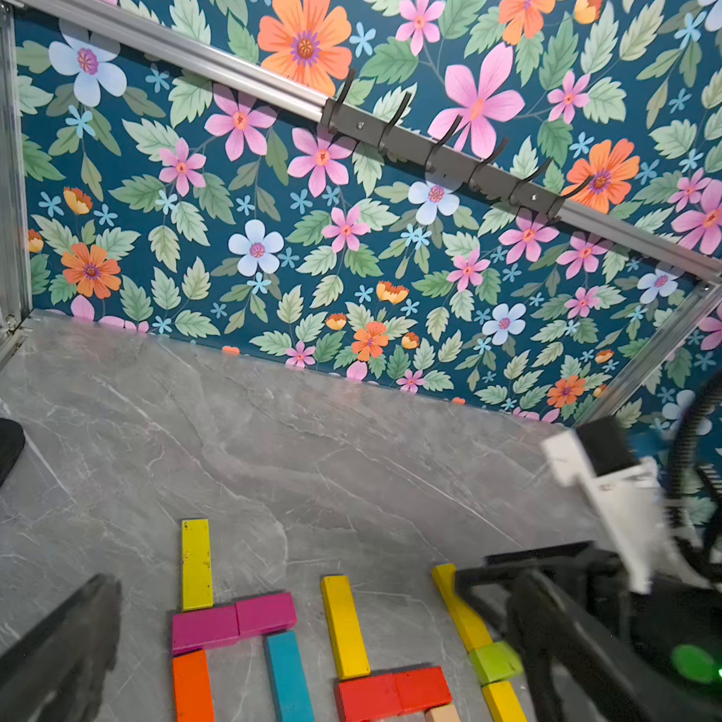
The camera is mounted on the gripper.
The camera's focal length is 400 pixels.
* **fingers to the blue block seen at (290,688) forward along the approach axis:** 0.14 metres.
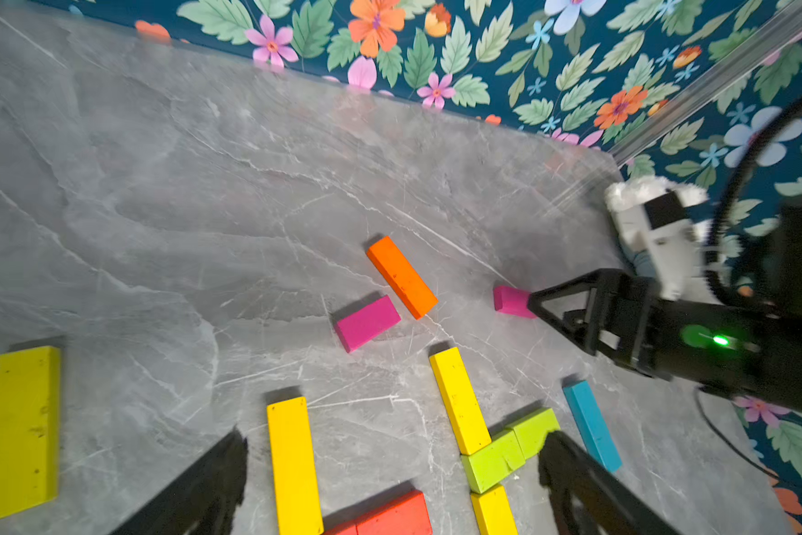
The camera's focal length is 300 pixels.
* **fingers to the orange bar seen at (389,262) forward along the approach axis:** 0.24 metres.
